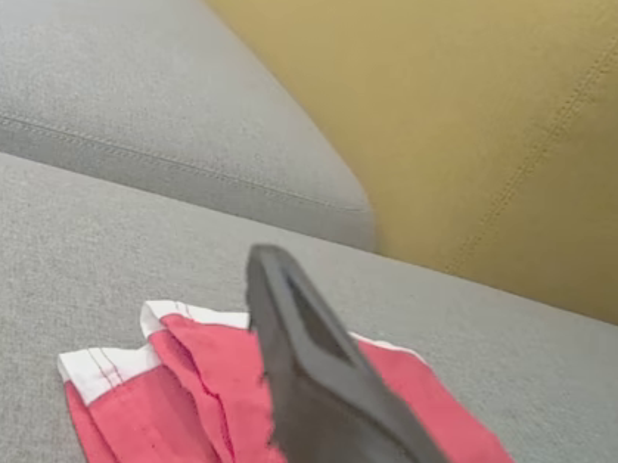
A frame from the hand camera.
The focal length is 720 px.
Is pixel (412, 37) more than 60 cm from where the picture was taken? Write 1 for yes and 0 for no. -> 1
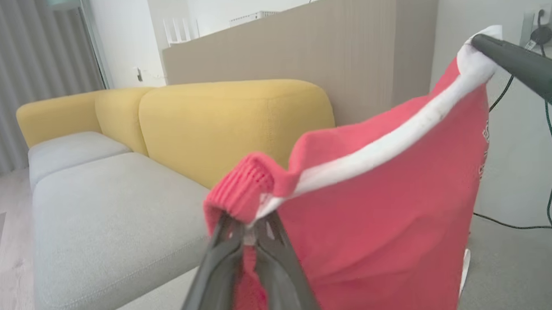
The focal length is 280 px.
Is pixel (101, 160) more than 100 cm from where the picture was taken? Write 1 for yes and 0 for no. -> 1
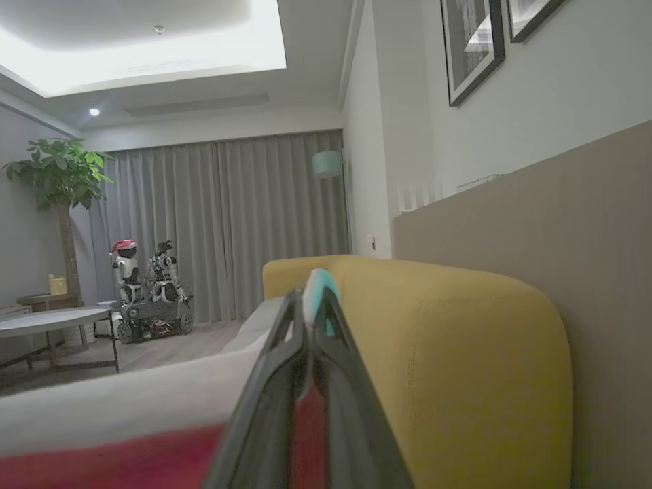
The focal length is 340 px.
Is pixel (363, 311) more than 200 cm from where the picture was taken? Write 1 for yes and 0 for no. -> 0
